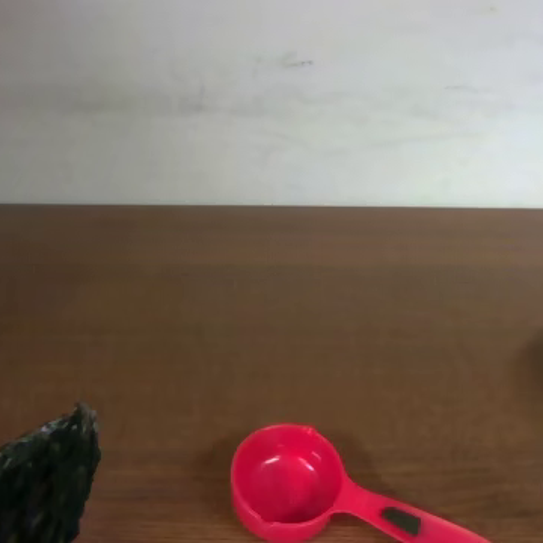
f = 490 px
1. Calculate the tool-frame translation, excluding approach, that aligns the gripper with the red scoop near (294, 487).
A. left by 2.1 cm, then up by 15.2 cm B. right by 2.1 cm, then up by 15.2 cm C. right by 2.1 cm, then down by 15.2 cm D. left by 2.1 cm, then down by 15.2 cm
D. left by 2.1 cm, then down by 15.2 cm
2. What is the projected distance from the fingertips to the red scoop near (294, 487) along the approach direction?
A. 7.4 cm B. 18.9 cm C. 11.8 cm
C. 11.8 cm
